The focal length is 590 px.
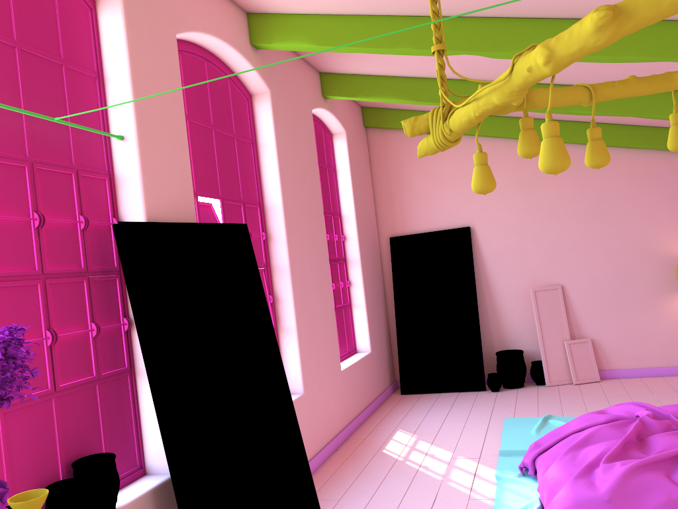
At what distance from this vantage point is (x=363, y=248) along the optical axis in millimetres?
7803

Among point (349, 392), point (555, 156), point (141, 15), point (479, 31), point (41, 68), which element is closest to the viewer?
point (555, 156)

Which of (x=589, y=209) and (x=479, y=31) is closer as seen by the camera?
(x=479, y=31)

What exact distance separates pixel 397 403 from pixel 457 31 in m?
4.76

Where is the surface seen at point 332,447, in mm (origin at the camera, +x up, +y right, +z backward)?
(-1847, -63, -5844)

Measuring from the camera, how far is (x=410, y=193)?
845 cm

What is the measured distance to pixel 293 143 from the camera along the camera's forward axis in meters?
5.85

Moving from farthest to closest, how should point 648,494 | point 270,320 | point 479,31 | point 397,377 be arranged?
point 397,377 > point 479,31 > point 270,320 > point 648,494

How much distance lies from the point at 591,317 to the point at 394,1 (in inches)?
202

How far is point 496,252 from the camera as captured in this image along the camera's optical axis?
8.09 meters

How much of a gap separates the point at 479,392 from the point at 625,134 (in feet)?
12.4

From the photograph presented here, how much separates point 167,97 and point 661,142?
620 cm

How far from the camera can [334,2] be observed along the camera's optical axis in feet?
15.2

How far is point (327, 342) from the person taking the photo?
20.0 feet

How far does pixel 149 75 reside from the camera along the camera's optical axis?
3.67 metres

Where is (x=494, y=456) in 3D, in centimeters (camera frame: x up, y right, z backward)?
(-173, 138, -522)

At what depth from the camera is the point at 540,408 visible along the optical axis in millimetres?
6608

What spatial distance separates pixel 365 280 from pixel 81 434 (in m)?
4.94

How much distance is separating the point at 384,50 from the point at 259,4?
3.66 feet

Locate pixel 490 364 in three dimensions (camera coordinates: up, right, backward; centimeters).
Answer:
(-142, 211, -814)

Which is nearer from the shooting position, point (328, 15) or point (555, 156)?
point (555, 156)

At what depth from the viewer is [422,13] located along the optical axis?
15.1 ft

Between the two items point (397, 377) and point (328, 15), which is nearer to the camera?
point (328, 15)
